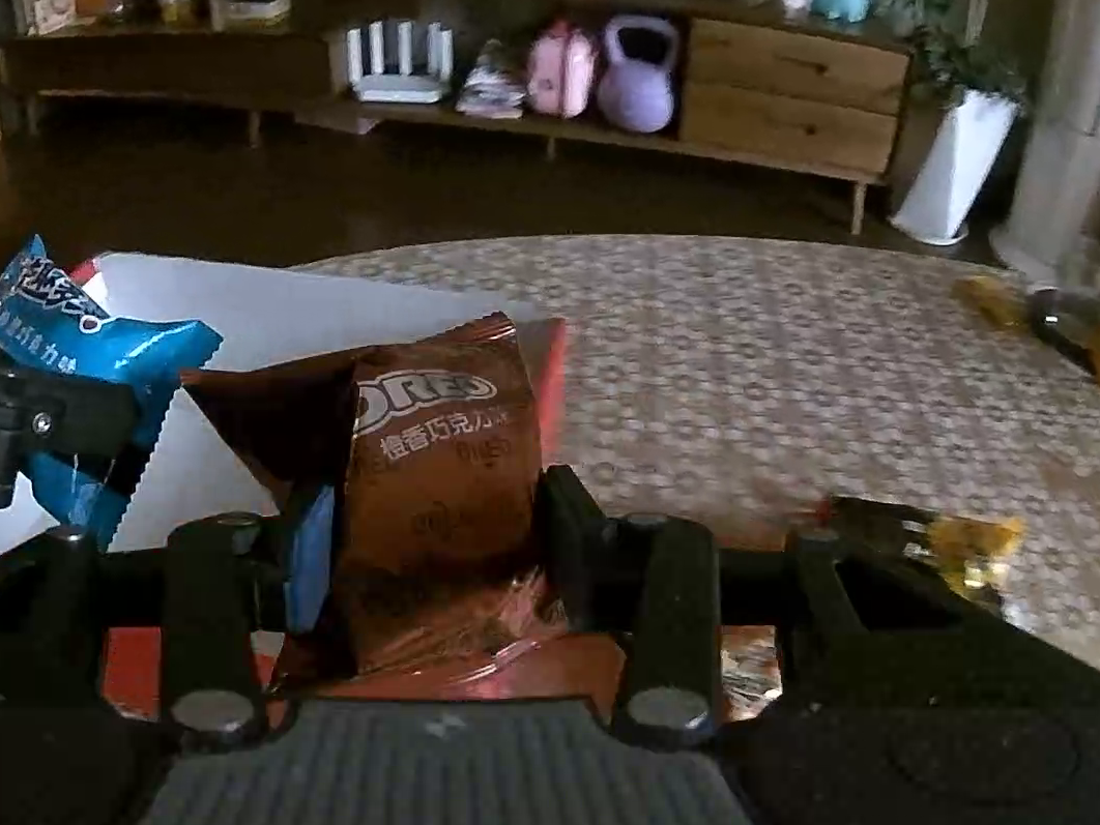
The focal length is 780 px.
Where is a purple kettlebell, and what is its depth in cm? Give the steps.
Location: (636, 90)
Endpoints: (606, 72), (673, 77)
Apparent size = √((673 − 606)² + (77 − 72)²) = 67 px
Real size ≈ 15.0 cm
Depth = focal length × real size / apparent size = 780 × 15.0 / 67 = 174.6 cm
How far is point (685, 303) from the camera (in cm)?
57.3
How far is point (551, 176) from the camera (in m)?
1.87
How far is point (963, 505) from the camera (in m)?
0.39
